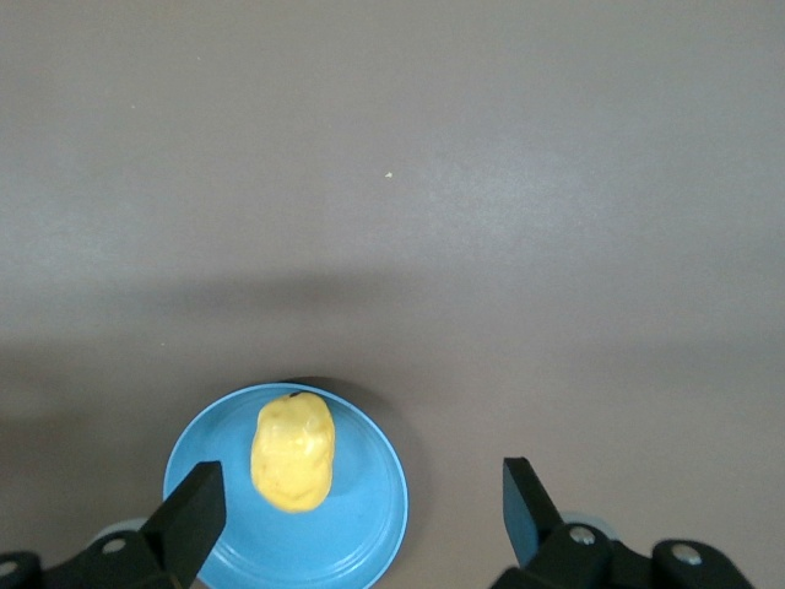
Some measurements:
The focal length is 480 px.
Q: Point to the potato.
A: (296, 453)
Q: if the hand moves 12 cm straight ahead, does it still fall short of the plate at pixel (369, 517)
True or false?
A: True
